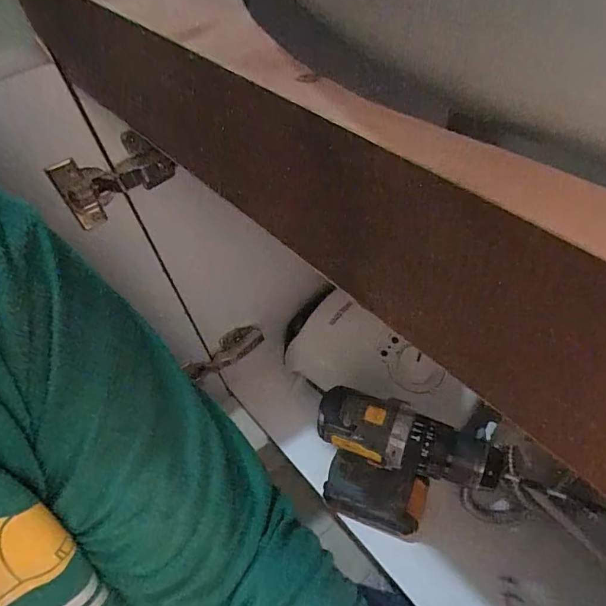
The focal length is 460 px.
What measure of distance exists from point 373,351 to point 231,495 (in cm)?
37.2

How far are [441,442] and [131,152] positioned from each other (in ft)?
1.173

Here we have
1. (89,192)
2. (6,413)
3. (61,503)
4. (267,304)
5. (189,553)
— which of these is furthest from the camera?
(267,304)

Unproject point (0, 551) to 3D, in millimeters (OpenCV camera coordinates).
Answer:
(-124, 102, 191)

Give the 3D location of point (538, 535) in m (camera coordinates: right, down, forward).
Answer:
(0.261, 0.258, 0.506)

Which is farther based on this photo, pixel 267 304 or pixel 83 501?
pixel 267 304

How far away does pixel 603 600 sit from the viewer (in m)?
0.472

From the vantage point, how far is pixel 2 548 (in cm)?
19.1

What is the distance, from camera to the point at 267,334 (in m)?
0.661

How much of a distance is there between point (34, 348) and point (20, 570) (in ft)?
0.326

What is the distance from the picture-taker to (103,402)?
0.707ft

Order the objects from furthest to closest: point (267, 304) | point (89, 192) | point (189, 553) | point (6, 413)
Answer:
point (267, 304) → point (89, 192) → point (189, 553) → point (6, 413)

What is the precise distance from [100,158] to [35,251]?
0.208 m

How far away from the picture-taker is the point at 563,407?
121 millimetres

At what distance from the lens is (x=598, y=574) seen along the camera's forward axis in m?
0.475

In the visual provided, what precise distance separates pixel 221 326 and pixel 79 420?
1.368ft

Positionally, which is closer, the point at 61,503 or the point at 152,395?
the point at 61,503

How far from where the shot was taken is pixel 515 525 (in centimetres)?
51.6

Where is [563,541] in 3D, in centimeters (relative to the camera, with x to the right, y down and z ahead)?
(28.2, 25.9, 49.5)

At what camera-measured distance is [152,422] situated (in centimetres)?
23.5

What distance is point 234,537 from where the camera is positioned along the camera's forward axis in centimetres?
25.7

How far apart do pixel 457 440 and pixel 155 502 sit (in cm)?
25.8

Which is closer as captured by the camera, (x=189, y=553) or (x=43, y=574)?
(x=43, y=574)
